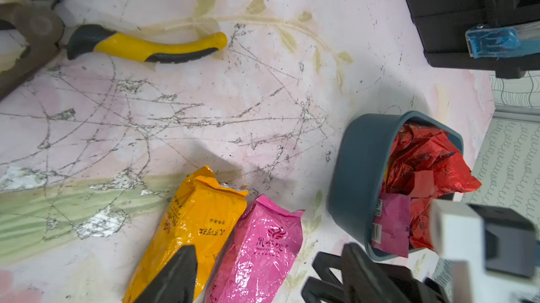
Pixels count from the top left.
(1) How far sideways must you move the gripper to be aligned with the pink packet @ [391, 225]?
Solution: In the left-right direction, the pink packet @ [391, 225] is displaced from the claw by 0.121 m right.
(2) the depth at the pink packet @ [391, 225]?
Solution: Seen from the camera, the pink packet @ [391, 225] lies at a depth of 0.231 m.
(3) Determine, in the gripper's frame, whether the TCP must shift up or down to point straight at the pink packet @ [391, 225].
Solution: In the gripper frame, pointing straight at the pink packet @ [391, 225] requires the gripper to move down.
